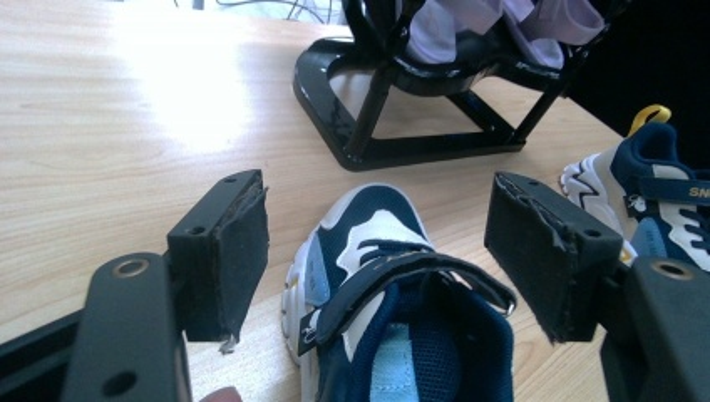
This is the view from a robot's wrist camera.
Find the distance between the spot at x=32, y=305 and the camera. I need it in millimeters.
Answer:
178
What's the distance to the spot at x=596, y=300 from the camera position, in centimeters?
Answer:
7.4
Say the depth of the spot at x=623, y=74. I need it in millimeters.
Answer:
1025
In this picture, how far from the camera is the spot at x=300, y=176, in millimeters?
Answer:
301
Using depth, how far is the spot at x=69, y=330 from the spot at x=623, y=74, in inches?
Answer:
51.9
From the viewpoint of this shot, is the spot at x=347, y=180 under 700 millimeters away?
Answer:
Yes
